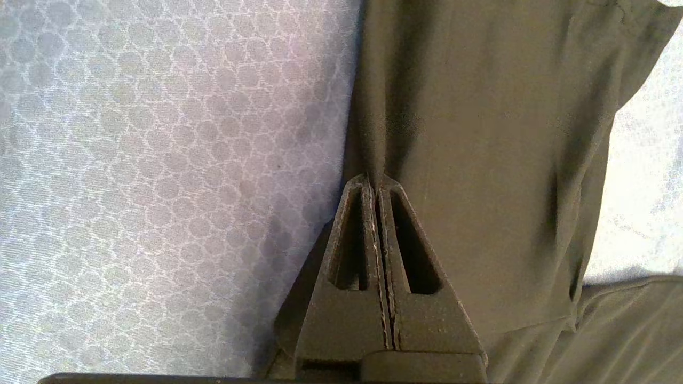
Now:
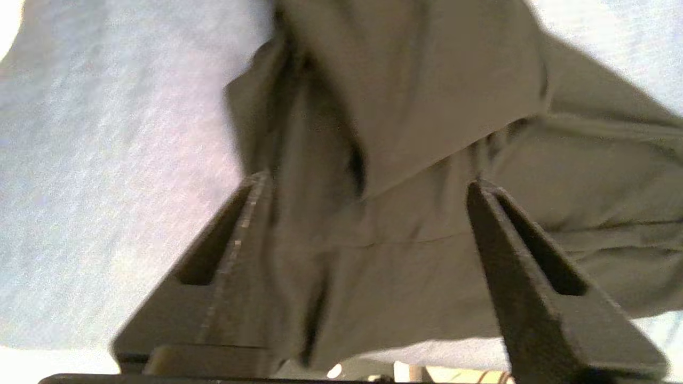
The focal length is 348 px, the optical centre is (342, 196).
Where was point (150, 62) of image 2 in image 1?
out of view
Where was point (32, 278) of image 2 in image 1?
out of view
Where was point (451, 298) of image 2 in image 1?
out of view
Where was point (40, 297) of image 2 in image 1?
out of view
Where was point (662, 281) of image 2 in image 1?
out of view
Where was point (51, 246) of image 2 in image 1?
out of view
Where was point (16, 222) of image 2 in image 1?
out of view
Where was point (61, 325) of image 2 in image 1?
out of view
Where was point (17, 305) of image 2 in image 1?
out of view
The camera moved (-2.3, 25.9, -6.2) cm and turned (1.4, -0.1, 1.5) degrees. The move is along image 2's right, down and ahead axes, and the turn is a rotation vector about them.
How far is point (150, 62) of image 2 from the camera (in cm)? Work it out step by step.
Same point in image 1: out of view, so can't triangulate
Depth by eye ≈ 17.7 cm
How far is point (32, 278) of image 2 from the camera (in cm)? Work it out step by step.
Same point in image 1: out of view, so can't triangulate
Depth by eye ≈ 17.5 cm
